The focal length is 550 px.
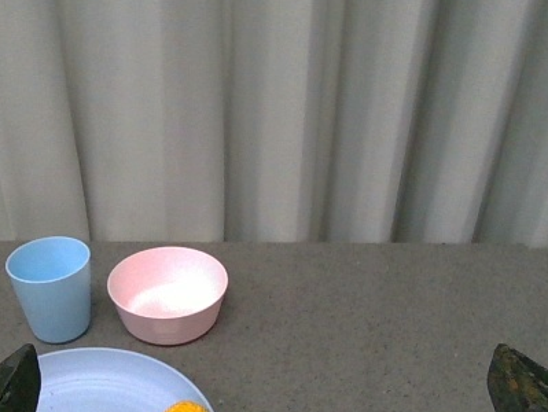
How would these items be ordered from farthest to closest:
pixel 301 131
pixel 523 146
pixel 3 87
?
pixel 523 146, pixel 301 131, pixel 3 87

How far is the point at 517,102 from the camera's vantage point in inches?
26.93

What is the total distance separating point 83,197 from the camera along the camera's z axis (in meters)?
0.667

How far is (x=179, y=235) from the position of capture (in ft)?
2.290

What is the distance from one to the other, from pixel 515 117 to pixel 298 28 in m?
0.291

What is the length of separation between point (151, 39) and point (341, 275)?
338mm

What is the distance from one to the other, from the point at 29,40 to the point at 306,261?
0.398 m

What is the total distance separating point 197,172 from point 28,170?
7.90 inches

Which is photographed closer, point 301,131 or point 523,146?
point 301,131

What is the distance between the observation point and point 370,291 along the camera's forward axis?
621mm

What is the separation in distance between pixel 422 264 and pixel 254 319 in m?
0.234

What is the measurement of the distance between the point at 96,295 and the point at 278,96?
30.2 cm

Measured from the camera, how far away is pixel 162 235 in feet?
2.287

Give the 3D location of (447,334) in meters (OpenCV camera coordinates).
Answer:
(0.171, 0.129, 0.561)

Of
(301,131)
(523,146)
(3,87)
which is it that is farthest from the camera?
(523,146)

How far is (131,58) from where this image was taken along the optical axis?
58.5 cm

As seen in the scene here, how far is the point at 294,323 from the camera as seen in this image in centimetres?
56.0

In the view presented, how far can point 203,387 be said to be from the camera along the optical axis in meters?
0.471

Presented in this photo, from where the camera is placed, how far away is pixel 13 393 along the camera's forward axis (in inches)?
3.16

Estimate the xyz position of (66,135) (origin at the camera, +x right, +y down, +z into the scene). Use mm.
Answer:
(-241, -83, 618)

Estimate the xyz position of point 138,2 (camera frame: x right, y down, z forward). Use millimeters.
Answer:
(-139, -208, 555)

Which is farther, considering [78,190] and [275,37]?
[78,190]

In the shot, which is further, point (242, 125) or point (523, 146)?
point (523, 146)
